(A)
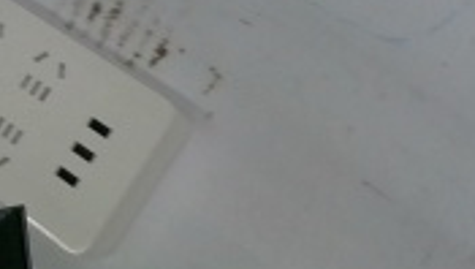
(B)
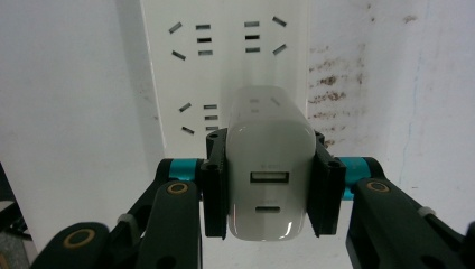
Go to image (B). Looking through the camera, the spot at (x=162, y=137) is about 0.144 m away.
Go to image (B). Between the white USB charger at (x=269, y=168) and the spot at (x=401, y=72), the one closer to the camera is the white USB charger at (x=269, y=168).
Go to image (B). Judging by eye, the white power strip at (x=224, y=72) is 0.132 m from the camera.
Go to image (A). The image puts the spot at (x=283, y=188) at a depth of 0.289 m.
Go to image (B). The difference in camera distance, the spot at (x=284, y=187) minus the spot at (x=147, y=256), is 0.040 m.
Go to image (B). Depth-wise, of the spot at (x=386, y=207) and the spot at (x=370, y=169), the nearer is the spot at (x=386, y=207).
